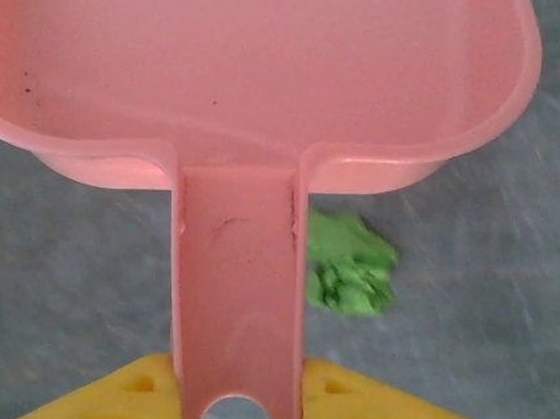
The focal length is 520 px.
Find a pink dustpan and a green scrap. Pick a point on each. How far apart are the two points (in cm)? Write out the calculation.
Pink dustpan: pixel (240, 41), depth ≈ 14.1 cm
Green scrap: pixel (353, 261), depth ≈ 30.0 cm
Difference in the image plane ≈ 10.3 cm
Depth difference = 30.0 - 14.1 = 15.9 cm
Straight-line distance = sqrt(difference in the image plane^2 + depth difference^2) = sqrt(10.3^2 + 15.9^2) = 18.9 cm
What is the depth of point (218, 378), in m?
0.090
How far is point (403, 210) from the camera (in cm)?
31.2
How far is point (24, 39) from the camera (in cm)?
13.8
